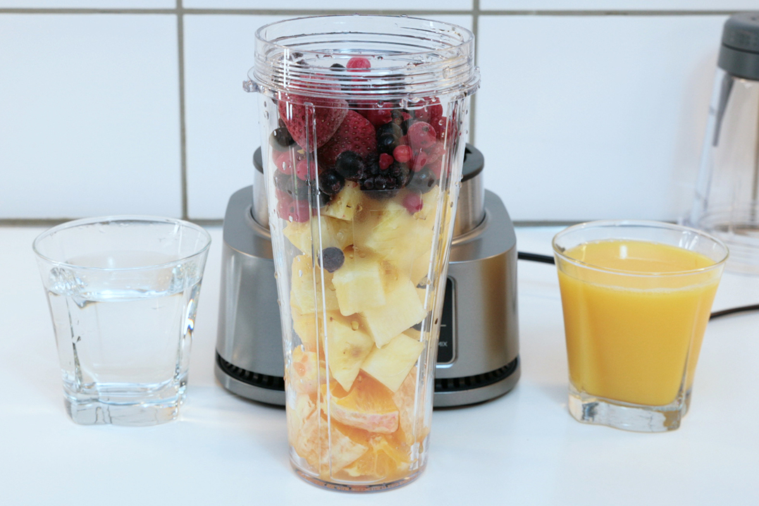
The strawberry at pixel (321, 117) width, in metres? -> It's about 0.028 m across.
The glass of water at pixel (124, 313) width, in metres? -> It's about 0.075 m across.
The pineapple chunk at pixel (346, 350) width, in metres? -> It's about 0.021 m across.
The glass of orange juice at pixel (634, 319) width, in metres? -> It's about 0.074 m across.
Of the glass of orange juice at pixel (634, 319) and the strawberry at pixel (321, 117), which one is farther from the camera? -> The glass of orange juice lies farther out.
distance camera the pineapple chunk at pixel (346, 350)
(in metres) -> It's about 0.586 m away.
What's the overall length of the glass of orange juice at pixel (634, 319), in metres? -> Best guess, 0.109 m.
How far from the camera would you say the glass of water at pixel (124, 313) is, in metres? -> Roughly 0.642 m from the viewpoint.
